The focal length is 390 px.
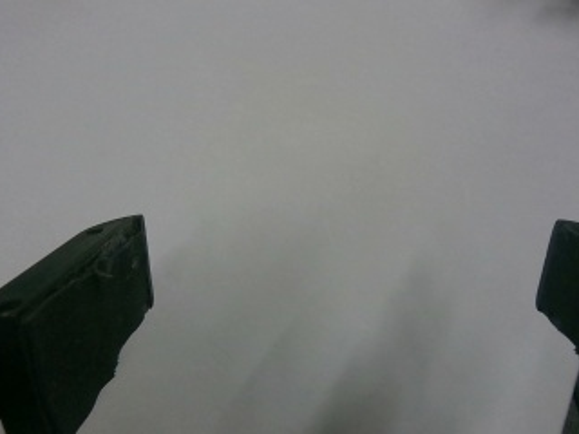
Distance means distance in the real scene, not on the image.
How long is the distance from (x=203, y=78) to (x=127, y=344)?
14.6 cm

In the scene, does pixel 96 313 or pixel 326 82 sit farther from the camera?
pixel 326 82

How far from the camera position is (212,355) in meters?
0.139

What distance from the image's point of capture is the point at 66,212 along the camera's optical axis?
0.550ft

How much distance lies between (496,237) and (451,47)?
143 millimetres

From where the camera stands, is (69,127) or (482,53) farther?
(482,53)

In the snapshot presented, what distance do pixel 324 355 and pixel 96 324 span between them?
0.090 metres

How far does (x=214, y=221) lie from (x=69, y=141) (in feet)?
0.274

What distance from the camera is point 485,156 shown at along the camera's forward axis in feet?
0.651

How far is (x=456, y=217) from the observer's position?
17.6 centimetres

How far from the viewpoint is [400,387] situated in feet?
0.444

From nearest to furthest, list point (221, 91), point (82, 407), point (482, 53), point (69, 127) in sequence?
point (82, 407) < point (69, 127) < point (221, 91) < point (482, 53)

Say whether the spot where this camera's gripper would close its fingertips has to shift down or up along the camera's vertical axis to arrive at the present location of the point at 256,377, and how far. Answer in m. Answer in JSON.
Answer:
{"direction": "down", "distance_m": 0.047}

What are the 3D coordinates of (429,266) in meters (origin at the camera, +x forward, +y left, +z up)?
(0.162, -0.059, -0.021)

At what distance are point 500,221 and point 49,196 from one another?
20.0cm

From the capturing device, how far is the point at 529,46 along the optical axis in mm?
257

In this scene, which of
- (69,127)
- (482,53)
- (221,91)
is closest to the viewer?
(69,127)

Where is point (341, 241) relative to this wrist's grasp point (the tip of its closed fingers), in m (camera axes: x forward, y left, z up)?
(0.053, -0.007, -0.003)

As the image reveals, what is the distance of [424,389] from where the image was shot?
0.135 metres

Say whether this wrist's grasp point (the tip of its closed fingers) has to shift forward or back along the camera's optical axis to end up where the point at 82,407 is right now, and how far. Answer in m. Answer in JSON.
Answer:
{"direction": "back", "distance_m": 0.047}

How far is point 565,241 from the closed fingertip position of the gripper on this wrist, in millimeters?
55

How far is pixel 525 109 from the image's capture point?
0.221 meters

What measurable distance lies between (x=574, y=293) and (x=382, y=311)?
0.080 m

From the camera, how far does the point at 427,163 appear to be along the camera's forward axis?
0.635ft

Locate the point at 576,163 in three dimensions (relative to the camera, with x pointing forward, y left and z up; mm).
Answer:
(199, -152, 28)

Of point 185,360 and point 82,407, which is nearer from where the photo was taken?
point 82,407

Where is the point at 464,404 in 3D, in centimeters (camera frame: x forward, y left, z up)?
(13.3, -6.1, -6.5)
